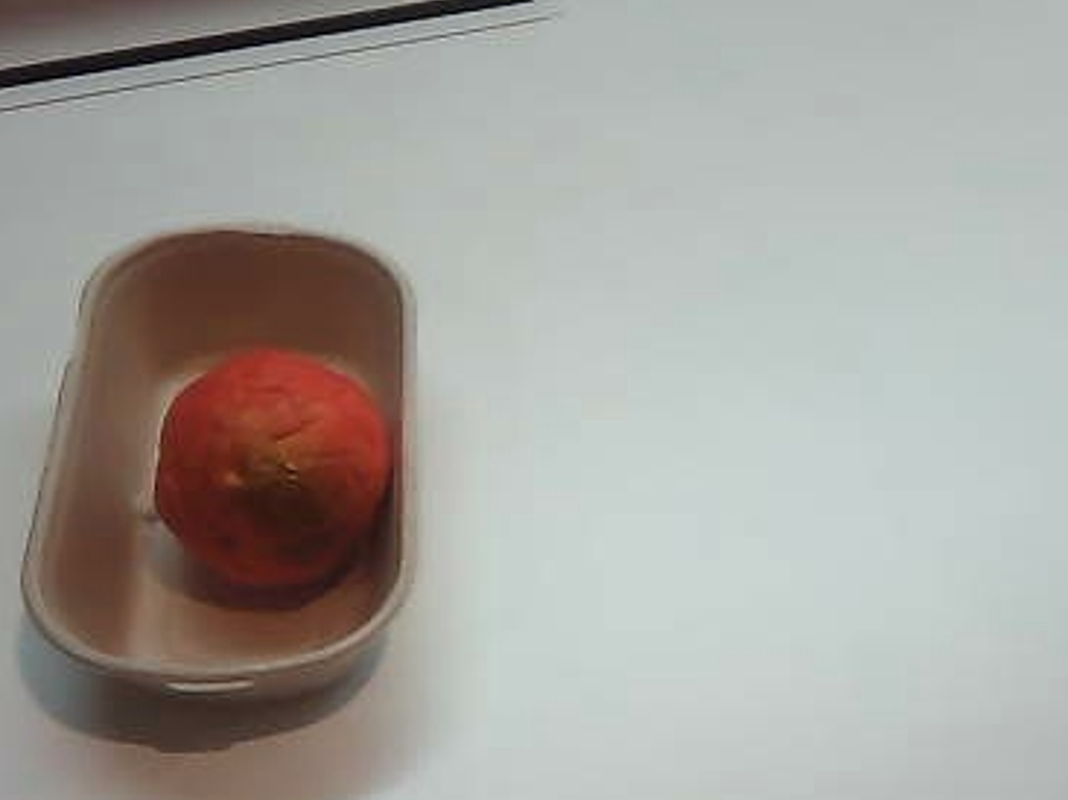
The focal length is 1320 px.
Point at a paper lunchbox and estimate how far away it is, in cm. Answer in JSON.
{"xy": [89, 500], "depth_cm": 42.8}
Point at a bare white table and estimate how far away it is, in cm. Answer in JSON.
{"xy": [961, 398], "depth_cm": 53.7}
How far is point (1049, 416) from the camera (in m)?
0.536
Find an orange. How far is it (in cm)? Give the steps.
Location: (272, 465)
Endpoints: (182, 543), (374, 401)
Span in the image = √((374 - 182)² + (543 - 401)²) = 239 px
Real span ≈ 7.4 cm
Depth = focal length × real span / span in the image = 1320 × 7.4 / 239 = 40.9 cm
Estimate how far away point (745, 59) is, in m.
0.659
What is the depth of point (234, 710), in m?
0.422
